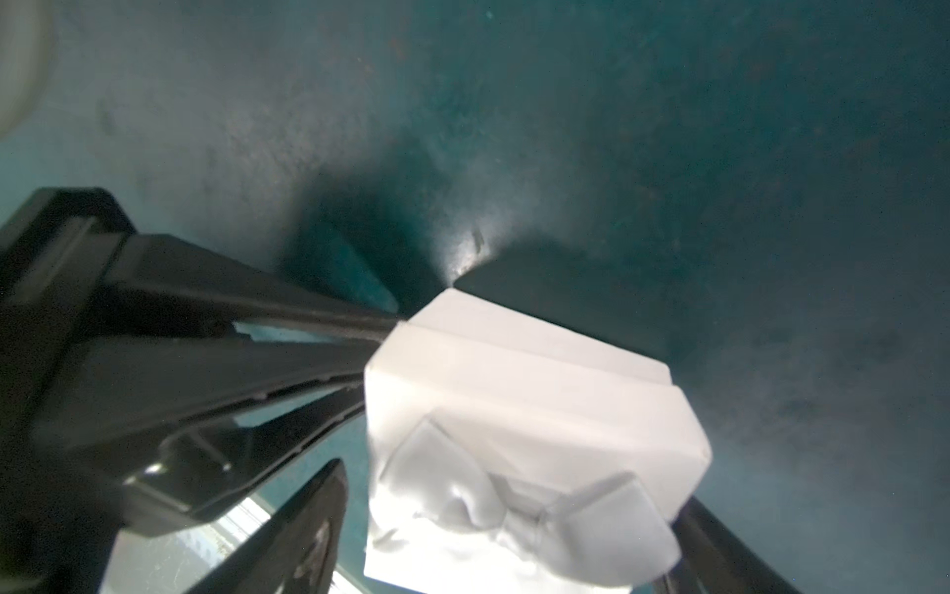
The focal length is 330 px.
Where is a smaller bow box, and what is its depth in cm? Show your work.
Position in the image: (542, 454)
Endpoints: (368, 441), (707, 441)
Size in pixels = 707 - 368 = 339 px
True size ≈ 7.5 cm
Depth = focal length * true size / size in pixels = 330 * 7.5 / 339 = 7.3 cm
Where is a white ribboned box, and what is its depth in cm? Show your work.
Position in the image: (565, 411)
Endpoints: (368, 441), (707, 441)
Size in pixels = 707 - 368 = 339 px
True size ≈ 7.5 cm
Depth = focal length * true size / size in pixels = 330 * 7.5 / 339 = 7.3 cm
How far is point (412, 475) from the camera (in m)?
0.07
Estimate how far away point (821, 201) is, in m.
0.08
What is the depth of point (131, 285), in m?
0.08
